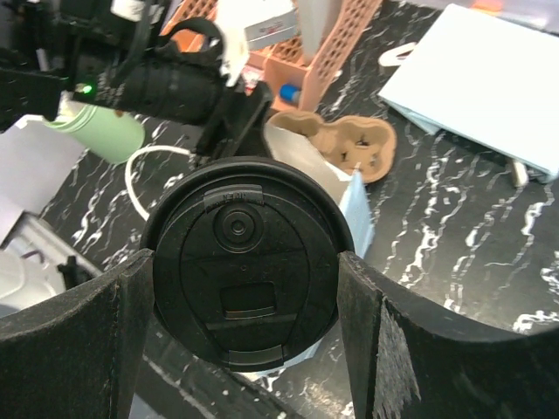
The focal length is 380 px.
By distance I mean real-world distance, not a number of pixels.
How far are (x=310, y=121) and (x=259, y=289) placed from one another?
0.518 meters

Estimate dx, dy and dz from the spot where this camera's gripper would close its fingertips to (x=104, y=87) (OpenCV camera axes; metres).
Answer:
(-0.114, -0.107, 0.121)

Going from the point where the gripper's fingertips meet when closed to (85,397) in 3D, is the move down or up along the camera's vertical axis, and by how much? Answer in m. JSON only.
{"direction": "down", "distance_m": 0.024}

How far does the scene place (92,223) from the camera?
74.8 cm

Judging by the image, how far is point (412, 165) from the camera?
1.985 ft

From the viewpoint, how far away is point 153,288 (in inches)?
5.51

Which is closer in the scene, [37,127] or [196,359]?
[196,359]

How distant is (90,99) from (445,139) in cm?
51.9

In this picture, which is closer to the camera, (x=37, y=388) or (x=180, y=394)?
(x=37, y=388)

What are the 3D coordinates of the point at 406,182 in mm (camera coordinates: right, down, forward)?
(198, -43, 600)

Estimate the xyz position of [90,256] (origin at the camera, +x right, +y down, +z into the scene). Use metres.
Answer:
(-0.370, 0.091, 0.724)

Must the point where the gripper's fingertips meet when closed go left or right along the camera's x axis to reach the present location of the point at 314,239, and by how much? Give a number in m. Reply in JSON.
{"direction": "right", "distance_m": 0.026}

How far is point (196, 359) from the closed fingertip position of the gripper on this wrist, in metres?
0.525

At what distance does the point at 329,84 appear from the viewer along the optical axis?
69.1 cm

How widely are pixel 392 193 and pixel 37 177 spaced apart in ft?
2.378

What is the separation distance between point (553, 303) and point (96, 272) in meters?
0.731

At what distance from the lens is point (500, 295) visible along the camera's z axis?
518 mm

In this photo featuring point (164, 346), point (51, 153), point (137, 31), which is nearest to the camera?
point (137, 31)

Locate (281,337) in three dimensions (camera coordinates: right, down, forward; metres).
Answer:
(0.001, 0.050, 0.149)

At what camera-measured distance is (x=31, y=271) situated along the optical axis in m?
0.498

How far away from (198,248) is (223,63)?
8.49 inches

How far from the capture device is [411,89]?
0.601 metres

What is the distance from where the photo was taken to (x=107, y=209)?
2.452 ft

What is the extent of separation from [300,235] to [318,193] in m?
0.017

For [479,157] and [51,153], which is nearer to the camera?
[479,157]

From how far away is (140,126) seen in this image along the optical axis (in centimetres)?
77.7

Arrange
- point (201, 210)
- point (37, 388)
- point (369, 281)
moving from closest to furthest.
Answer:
point (37, 388) < point (369, 281) < point (201, 210)
